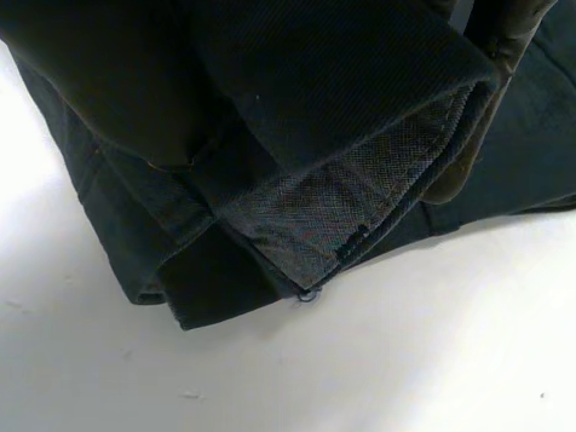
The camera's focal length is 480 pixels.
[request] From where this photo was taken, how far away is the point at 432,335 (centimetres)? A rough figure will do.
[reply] 21cm
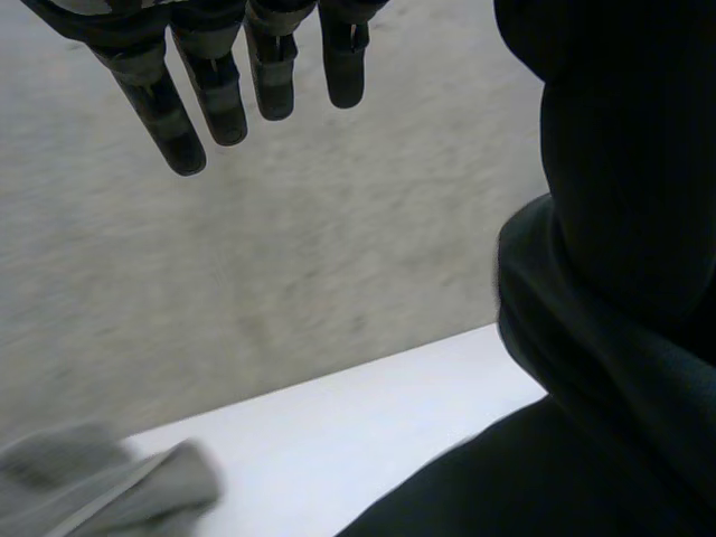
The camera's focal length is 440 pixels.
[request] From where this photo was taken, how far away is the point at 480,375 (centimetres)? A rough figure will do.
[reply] 63cm
